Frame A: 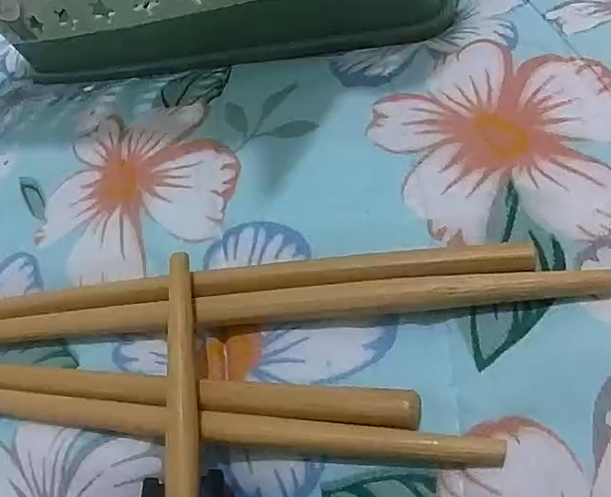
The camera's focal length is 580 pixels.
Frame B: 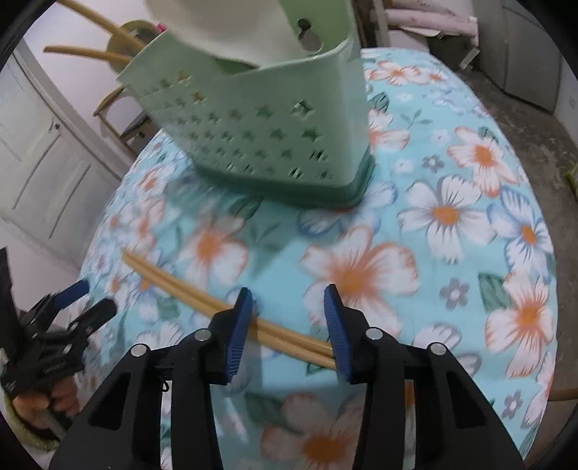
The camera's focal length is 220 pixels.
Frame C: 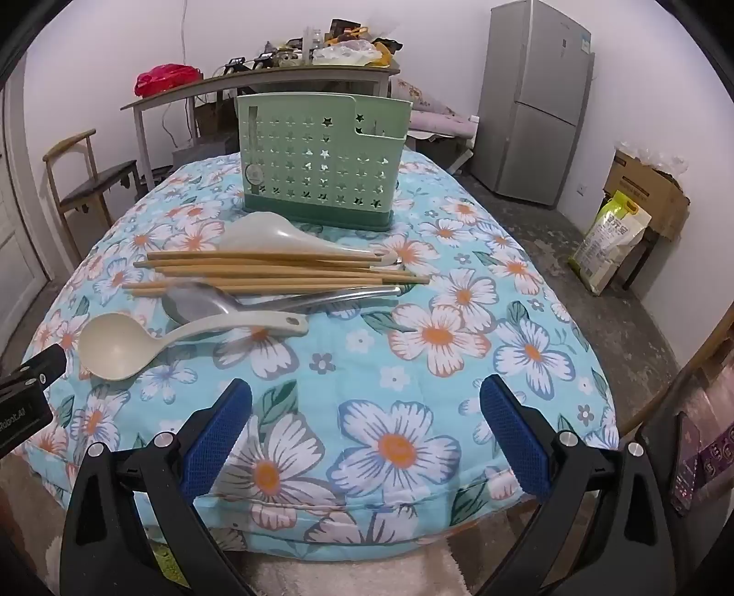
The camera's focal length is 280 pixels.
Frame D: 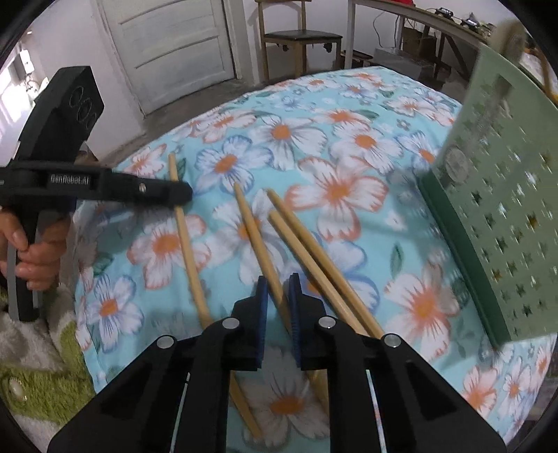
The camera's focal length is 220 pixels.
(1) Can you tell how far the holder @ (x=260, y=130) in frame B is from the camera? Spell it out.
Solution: Eleven centimetres
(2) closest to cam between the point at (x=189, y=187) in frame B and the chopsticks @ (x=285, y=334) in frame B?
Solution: The chopsticks @ (x=285, y=334) in frame B
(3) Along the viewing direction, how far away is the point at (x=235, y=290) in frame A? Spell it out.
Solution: Thirteen centimetres
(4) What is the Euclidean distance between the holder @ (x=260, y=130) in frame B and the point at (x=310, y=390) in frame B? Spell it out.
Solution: Fourteen centimetres
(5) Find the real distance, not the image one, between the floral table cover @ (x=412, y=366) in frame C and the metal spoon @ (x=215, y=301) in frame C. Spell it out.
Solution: Fifteen centimetres
